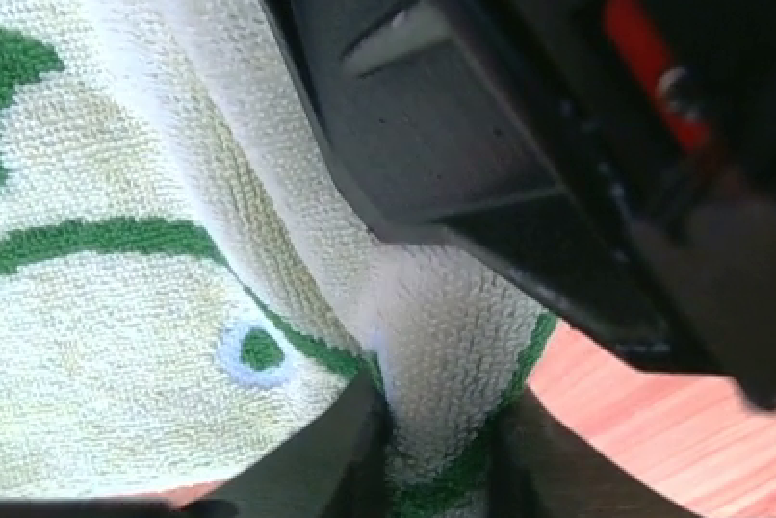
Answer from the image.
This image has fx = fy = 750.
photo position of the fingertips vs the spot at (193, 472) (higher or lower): higher
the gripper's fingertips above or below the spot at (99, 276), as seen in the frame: below
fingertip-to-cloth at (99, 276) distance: 3 inches
